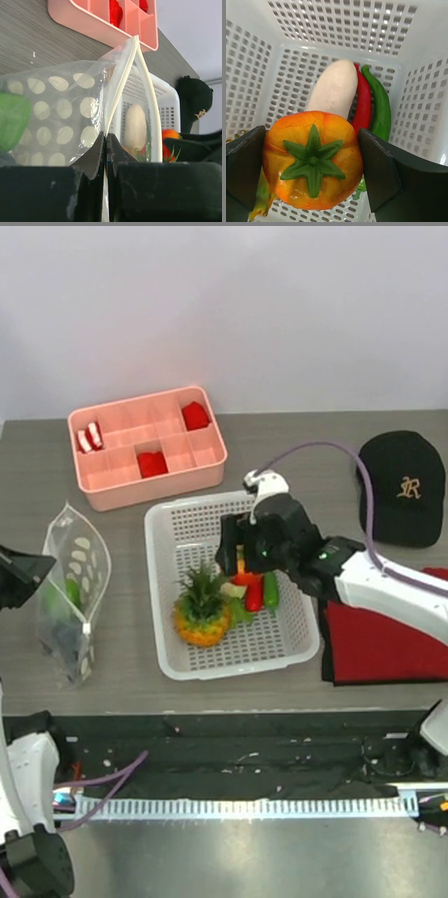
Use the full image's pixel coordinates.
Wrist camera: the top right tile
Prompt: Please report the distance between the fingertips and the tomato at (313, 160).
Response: 42 mm

